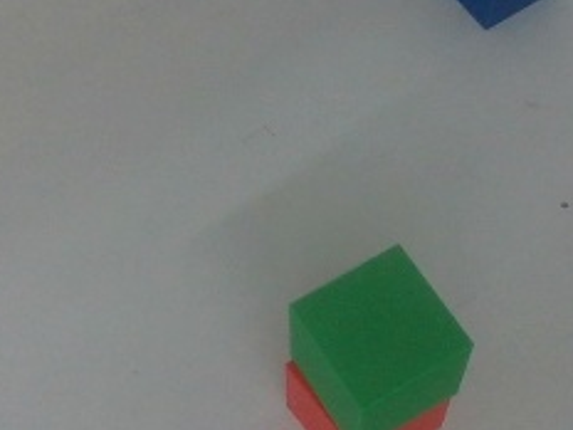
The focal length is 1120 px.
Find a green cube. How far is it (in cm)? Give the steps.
Pixel: (379, 342)
Edge pixels: (312, 386), (443, 306)
Size in the image = √((443 - 312)² + (386 - 306)²) = 153 px
Physical size ≈ 5.8 cm
Depth = focal length × physical size / size in the image = 1120 × 5.8 / 153 = 42.5 cm
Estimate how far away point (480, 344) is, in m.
0.519
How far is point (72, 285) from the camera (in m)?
0.545
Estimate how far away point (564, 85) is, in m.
0.590
